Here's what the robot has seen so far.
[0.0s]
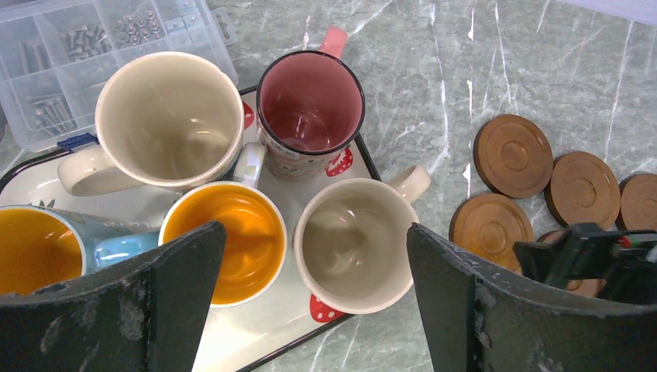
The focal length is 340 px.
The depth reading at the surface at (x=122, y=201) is 33cm.
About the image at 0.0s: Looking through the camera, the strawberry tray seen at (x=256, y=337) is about 34cm away.
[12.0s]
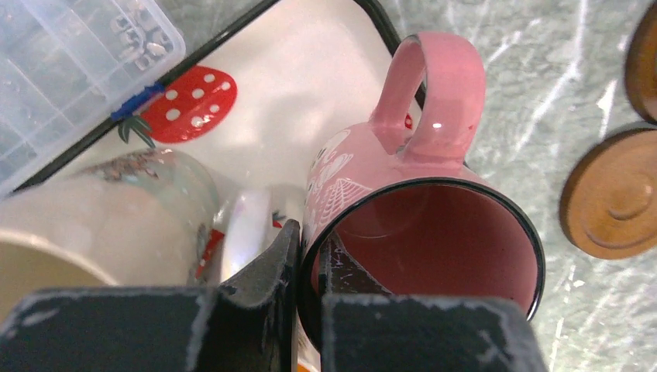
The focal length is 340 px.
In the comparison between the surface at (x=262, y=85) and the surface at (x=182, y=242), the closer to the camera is the surface at (x=182, y=242).
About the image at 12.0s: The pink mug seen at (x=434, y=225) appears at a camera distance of 17cm.
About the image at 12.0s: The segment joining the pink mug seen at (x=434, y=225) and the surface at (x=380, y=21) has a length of 12cm.
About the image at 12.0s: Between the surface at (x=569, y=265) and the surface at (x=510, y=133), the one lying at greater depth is the surface at (x=569, y=265).
